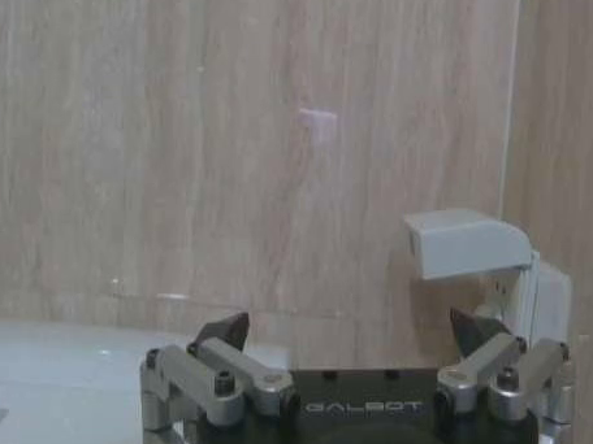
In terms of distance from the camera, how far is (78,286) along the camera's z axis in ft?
1.717

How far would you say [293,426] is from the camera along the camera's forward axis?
123 mm

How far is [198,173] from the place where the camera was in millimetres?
517

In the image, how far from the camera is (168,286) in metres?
0.523

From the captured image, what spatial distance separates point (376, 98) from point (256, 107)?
0.147 metres

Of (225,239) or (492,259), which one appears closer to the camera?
(492,259)

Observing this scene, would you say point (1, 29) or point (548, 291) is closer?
point (548, 291)

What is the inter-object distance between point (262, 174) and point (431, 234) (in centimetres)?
21.8

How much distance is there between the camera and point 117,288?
523mm

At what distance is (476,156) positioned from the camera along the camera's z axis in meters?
0.508

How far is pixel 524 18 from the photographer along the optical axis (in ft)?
1.645

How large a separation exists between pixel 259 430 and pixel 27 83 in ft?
1.719

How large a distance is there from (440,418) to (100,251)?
0.485 meters

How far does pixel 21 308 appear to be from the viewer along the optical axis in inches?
20.66

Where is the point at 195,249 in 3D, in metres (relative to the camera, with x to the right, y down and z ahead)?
(-0.120, 0.024, 0.520)

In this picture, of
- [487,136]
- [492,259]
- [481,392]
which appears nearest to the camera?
[481,392]

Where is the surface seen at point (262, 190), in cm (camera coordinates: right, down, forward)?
(-4.1, -3.0, 51.7)
